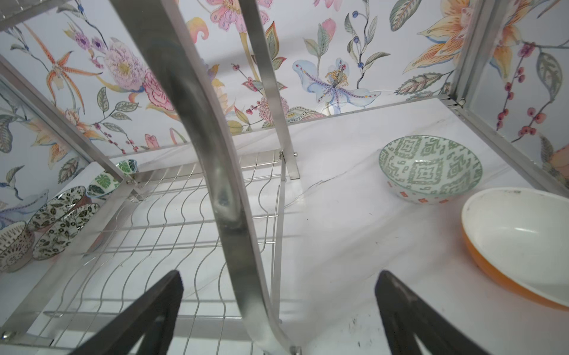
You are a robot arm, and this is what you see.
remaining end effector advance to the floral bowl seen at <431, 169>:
22.7 cm
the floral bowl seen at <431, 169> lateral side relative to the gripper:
right
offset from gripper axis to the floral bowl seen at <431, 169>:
24.6 cm to the right, 5.4 cm down
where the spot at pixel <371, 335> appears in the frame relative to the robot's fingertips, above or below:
below
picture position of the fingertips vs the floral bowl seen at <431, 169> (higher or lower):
lower
